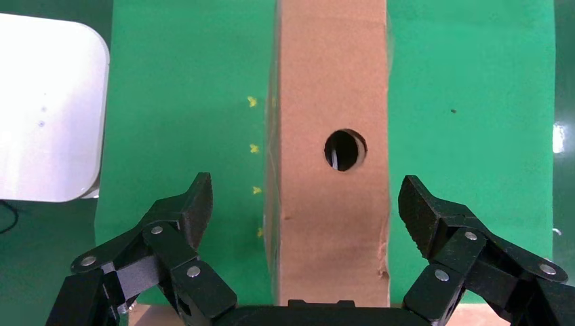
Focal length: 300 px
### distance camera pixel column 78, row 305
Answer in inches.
2.9

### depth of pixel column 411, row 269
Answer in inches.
14.5

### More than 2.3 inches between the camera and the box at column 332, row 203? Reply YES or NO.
YES.

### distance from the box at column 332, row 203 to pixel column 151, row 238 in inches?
3.0

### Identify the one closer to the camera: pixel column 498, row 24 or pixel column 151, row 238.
pixel column 151, row 238

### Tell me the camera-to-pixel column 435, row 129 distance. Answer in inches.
14.8

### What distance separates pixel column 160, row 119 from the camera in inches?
14.6

